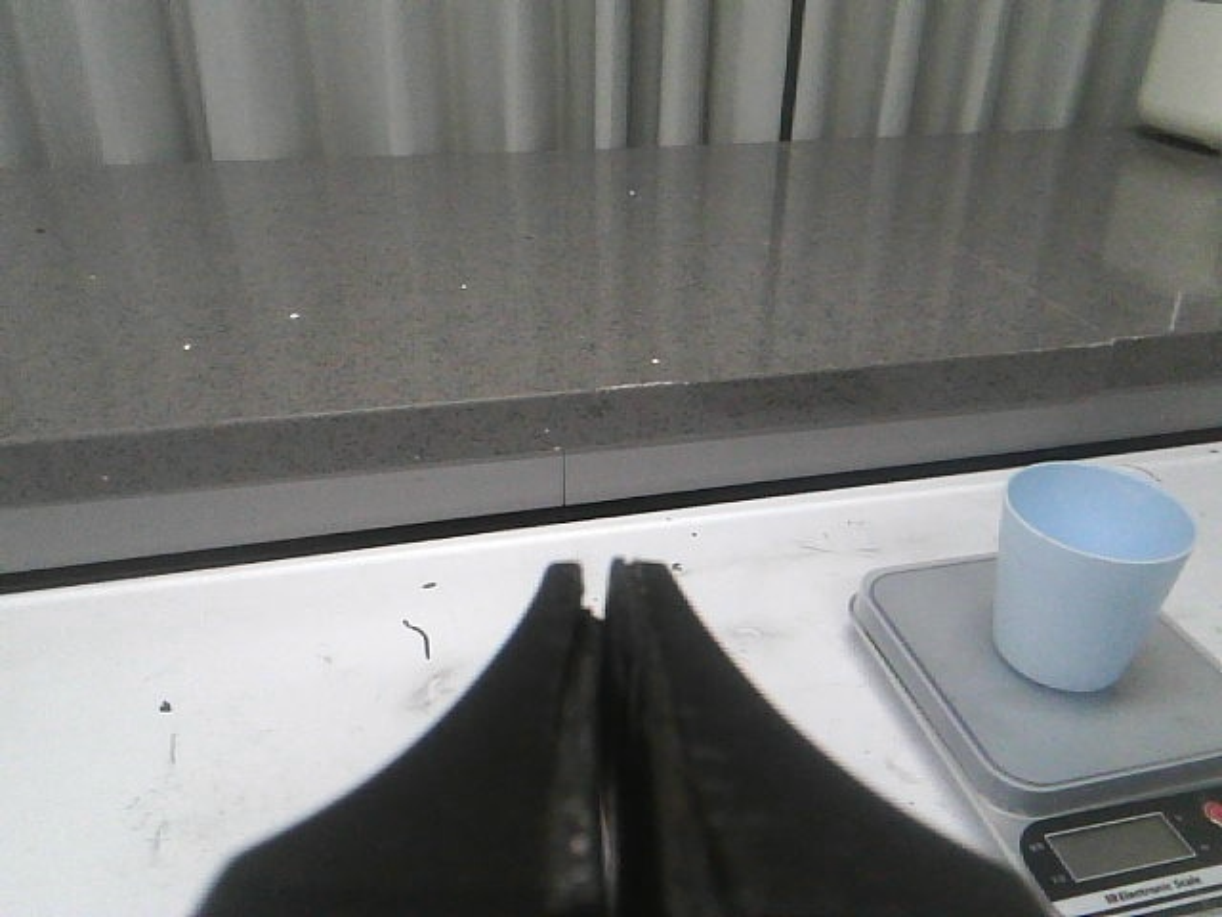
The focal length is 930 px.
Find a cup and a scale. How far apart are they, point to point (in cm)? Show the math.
Cup: at (1114, 520), depth ≈ 42.2 cm
Scale: at (1096, 788), depth ≈ 38.4 cm
Gap in the image plane ≈ 10.8 cm
Depth gap = 42.2 - 38.4 = 3.8 cm
Straight-line distance = √(gap in the image plane² + depth gap²) = √(10.8² + 3.8²) = 11.4 cm
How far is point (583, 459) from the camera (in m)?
0.587
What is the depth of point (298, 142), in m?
1.107
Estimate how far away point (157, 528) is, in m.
0.547
